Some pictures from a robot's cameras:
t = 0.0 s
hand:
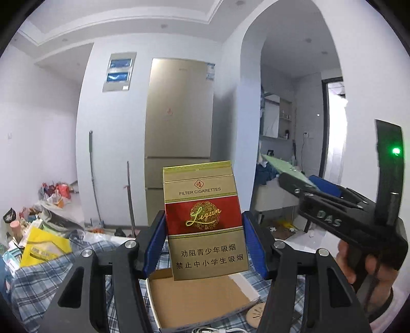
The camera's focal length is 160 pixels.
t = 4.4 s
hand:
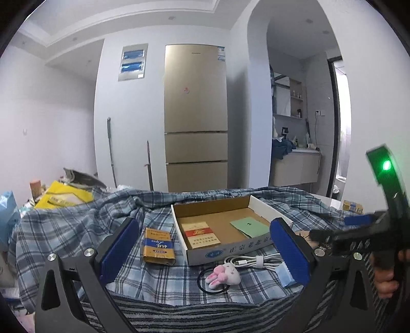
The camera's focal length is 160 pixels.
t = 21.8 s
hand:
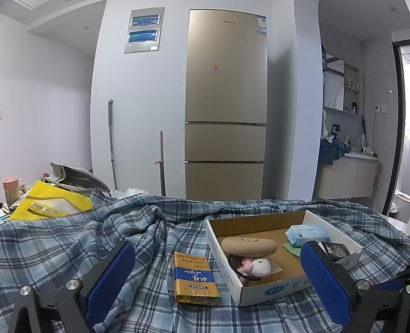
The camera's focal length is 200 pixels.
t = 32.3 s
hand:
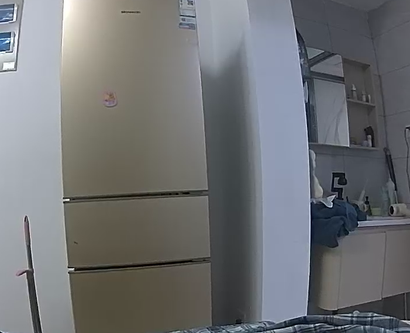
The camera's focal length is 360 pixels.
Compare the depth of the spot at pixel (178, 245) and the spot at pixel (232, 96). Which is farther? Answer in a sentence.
The spot at pixel (232, 96) is deeper.

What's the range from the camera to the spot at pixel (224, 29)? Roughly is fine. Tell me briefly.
About 6ft.

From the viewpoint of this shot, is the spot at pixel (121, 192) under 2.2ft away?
Nope.

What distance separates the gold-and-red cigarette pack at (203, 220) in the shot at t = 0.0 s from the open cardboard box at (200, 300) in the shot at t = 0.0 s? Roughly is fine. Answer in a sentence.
I'd say 1ft.

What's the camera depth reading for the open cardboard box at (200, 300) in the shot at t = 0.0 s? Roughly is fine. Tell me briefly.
1ft, roughly.

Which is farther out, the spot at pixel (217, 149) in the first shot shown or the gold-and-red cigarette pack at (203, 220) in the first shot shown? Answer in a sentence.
I'd go with the spot at pixel (217, 149) in the first shot shown.

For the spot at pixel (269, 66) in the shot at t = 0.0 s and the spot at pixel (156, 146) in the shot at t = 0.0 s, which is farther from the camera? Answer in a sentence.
The spot at pixel (269, 66) in the shot at t = 0.0 s is further.

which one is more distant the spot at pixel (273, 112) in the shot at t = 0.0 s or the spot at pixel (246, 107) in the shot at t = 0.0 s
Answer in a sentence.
The spot at pixel (273, 112) in the shot at t = 0.0 s is deeper.

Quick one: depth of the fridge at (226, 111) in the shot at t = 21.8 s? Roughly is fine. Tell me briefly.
Looks like 4ft.

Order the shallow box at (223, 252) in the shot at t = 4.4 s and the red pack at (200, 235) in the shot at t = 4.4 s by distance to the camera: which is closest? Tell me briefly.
The shallow box, I think.

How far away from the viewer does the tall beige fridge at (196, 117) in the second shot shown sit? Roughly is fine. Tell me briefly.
Looks like 4ft.

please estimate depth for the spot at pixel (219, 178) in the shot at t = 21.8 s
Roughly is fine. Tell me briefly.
Somewhere near 4ft.

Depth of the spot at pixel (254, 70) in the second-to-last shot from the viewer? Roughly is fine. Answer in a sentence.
It's roughly 4ft from the lens.

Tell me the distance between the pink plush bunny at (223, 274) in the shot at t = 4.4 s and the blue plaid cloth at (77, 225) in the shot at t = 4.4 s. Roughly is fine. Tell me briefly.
Estimated: 1ft.

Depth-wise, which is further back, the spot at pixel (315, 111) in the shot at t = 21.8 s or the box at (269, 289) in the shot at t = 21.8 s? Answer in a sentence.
The spot at pixel (315, 111) in the shot at t = 21.8 s is the farther one.

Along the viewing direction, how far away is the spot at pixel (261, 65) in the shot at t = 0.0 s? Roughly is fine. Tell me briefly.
Around 6ft.

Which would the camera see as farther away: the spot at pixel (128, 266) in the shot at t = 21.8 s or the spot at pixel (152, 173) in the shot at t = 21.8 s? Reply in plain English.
the spot at pixel (152, 173) in the shot at t = 21.8 s

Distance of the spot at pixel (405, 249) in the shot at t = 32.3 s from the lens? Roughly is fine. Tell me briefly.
Somewhere near 6ft.

